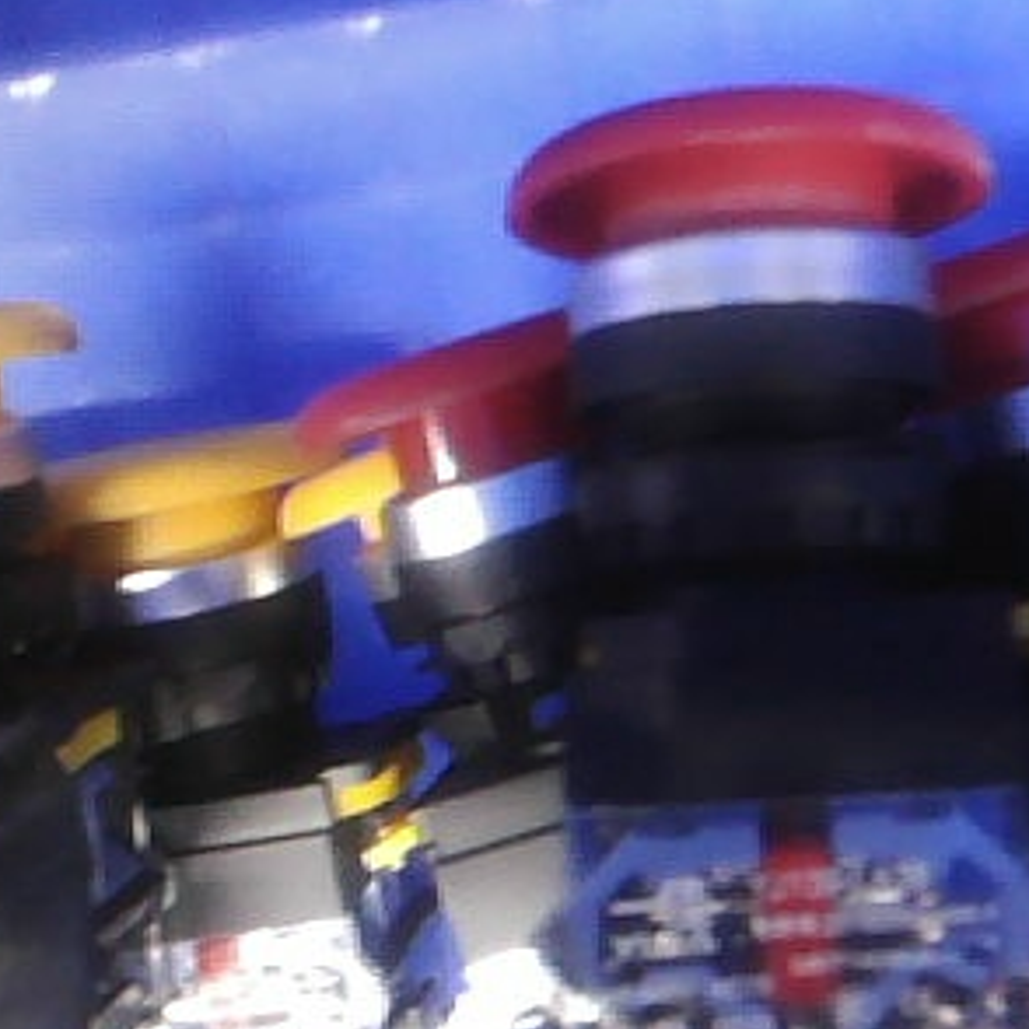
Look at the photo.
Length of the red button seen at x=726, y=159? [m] ~0.04 metres
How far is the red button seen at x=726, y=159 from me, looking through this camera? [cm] ~13 centimetres
